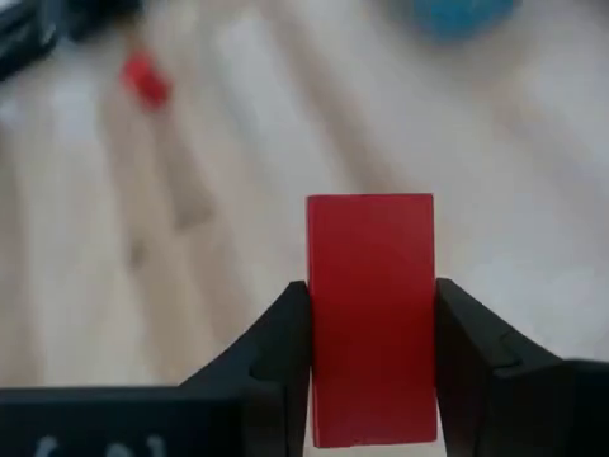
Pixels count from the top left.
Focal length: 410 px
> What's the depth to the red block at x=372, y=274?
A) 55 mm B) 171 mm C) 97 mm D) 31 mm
C
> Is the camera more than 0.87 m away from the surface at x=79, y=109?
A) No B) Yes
A
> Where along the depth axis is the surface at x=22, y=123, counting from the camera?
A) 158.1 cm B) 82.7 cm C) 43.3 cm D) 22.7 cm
C
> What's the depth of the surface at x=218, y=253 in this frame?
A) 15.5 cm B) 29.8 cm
B
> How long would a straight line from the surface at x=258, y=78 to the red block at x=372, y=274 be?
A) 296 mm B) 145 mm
A
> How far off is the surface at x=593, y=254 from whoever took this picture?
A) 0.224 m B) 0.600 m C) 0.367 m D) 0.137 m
A
